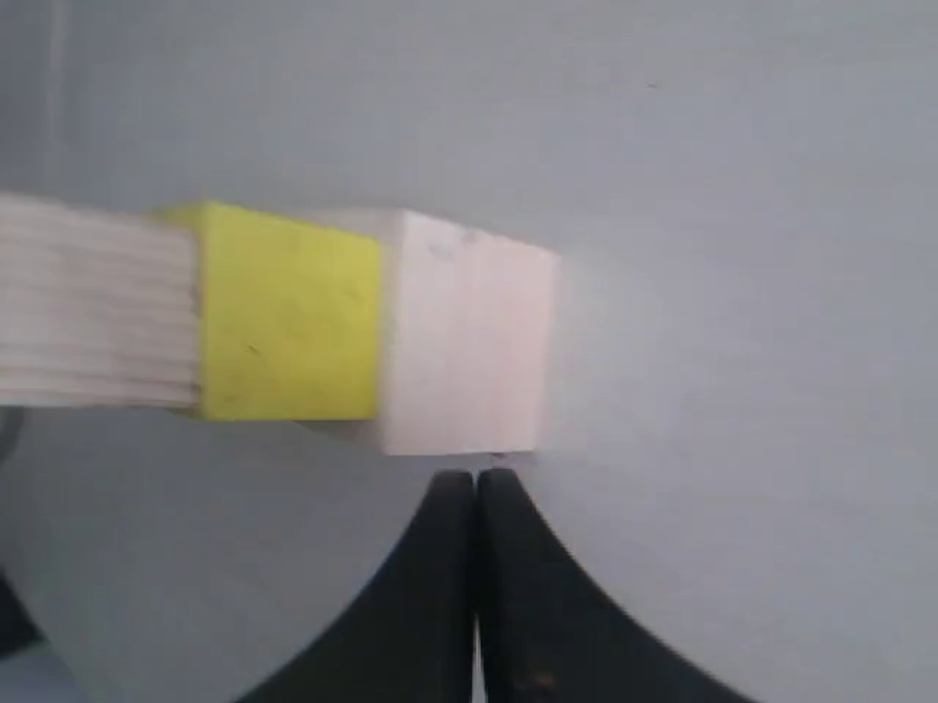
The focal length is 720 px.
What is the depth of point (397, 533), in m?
0.359
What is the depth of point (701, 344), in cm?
25.3
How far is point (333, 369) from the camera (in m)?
0.237
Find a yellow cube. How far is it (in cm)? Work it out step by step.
Pixel: (287, 314)
Opposite edges: (269, 214), (269, 419)
Size in the image = 419 - 214 = 205 px
Actual size ≈ 6.3 cm
Depth = focal length × actual size / size in the image = 720 × 6.3 / 205 = 22.1 cm
